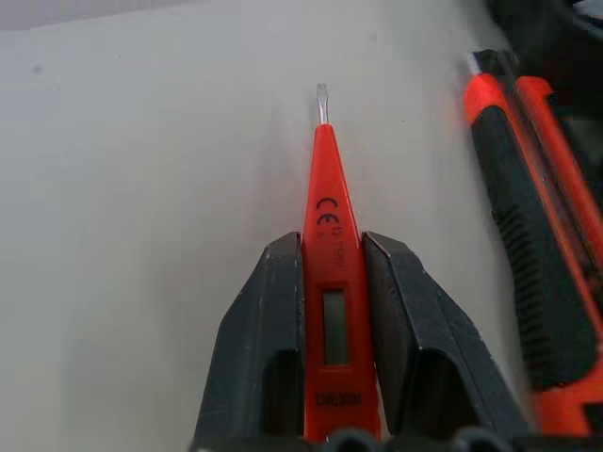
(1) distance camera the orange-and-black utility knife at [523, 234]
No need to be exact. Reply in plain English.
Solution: Approximately 94 mm.
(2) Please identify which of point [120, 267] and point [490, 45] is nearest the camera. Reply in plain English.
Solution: Point [120, 267] is nearer.
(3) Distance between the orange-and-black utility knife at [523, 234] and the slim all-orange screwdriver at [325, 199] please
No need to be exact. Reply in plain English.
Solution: Around 51 mm.
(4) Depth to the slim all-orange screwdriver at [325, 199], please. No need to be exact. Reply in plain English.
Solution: That's 97 mm.
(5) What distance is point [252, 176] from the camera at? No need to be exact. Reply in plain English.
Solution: Looks like 115 mm.
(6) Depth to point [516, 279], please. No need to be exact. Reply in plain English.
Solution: The depth is 95 mm.
